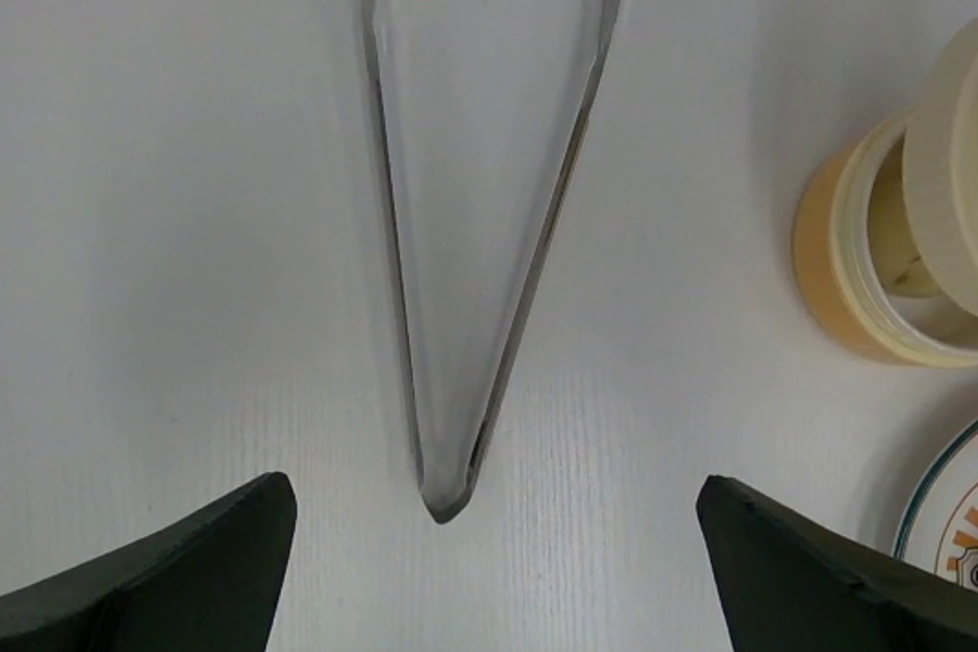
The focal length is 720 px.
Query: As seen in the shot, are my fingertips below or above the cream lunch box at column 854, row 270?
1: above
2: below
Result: 2: below
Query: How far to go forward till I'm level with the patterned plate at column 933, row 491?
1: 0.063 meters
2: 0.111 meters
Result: 2: 0.111 meters
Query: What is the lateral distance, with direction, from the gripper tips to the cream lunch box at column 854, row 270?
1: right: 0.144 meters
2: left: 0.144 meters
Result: 1: right: 0.144 meters
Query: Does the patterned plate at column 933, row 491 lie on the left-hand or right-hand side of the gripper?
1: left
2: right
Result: 2: right
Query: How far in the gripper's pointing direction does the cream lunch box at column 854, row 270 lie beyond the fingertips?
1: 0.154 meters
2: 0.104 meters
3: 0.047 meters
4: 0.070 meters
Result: 1: 0.154 meters
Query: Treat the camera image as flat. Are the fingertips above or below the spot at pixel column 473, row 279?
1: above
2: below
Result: 2: below
